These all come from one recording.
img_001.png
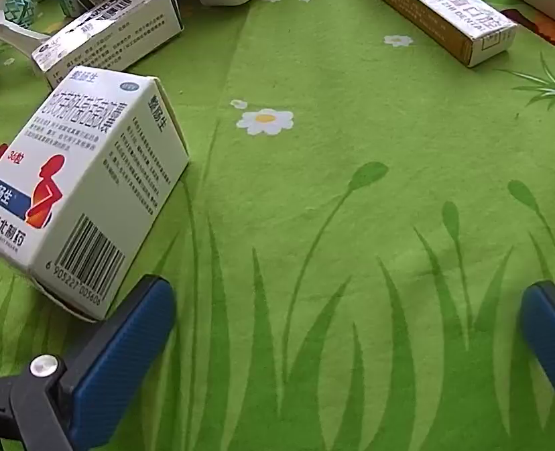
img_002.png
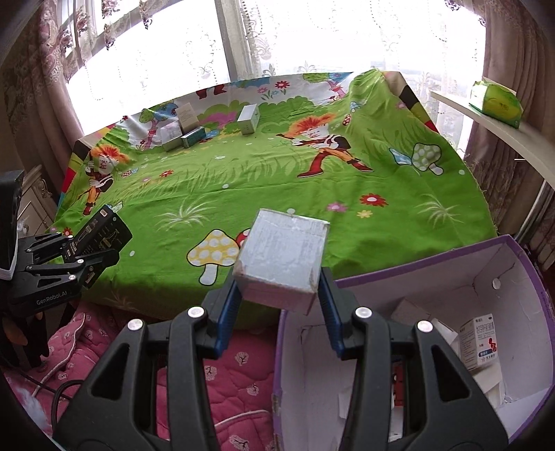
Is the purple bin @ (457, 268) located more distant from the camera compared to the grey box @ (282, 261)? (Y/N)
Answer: Y
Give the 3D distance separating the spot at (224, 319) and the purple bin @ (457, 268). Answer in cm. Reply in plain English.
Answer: The vector from the spot at (224, 319) to the purple bin @ (457, 268) has a length of 25.6 centimeters.
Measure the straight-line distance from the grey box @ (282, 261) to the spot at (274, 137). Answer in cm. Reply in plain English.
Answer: Taking depth into account, the grey box @ (282, 261) and the spot at (274, 137) are 42.3 centimeters apart.
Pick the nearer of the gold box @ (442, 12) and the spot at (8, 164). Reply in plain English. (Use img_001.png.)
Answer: In the depth comparison of the gold box @ (442, 12) and the spot at (8, 164), the closer one is the spot at (8, 164).
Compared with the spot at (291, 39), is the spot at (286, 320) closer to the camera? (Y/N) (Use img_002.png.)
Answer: Y
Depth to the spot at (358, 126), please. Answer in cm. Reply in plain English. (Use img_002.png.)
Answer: The spot at (358, 126) is at a depth of 36.2 centimeters.
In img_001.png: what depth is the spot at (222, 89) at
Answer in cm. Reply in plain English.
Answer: The range from the camera to the spot at (222, 89) is 16.5 centimeters.
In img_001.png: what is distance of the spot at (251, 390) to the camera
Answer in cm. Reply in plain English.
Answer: The z-distance from the camera to the spot at (251, 390) is 10.7 centimeters.
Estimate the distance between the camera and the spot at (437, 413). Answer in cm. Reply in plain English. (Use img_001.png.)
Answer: The range from the camera to the spot at (437, 413) is 9.7 centimeters.
